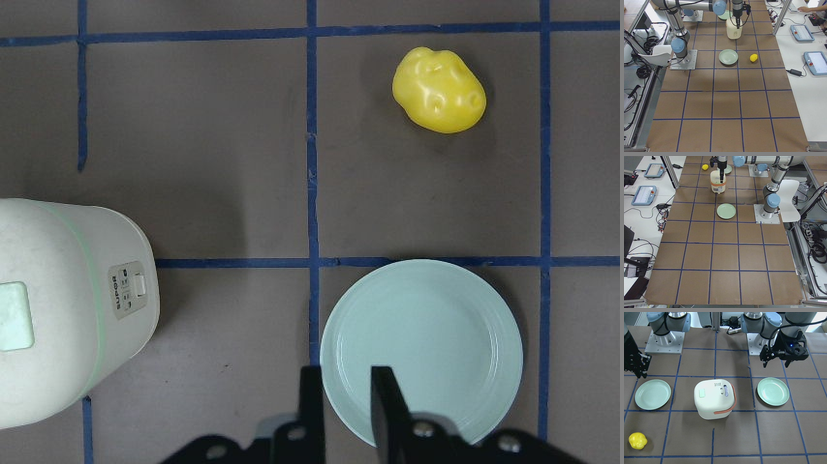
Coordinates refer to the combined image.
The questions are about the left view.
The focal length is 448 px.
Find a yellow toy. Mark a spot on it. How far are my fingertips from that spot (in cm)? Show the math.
Where the fingertips would meet: at (345, 396), depth ≈ 16.0 cm
Yellow toy: at (439, 90), depth ≈ 41.9 cm
Forward = object depth - fingertip depth = 41.9 - 16.0 = 25.9 cm
Right of the fingertips ≈ 10.6 cm
Down from the fingertips ≈ -19.0 cm
Straight-line distance = √(forward² + right² + down²) = √(25.9² + 10.6² + (-19.0)²) = 33.8 cm
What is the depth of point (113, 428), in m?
0.488
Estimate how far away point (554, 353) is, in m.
0.468
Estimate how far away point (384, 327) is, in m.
0.465
